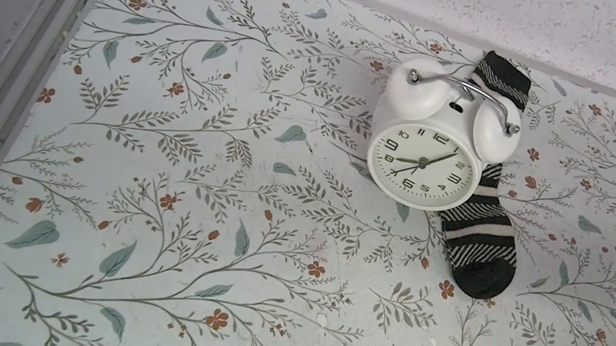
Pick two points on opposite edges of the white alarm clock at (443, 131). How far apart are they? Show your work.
True size: about 12.5 cm
Edge pixels: (408, 205), (468, 79)
Size in the image = sqrt((468 - 408)^2 + (205 - 79)^2) = 140 px
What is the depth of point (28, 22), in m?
0.407
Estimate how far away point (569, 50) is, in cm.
57.0
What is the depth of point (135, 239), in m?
0.327
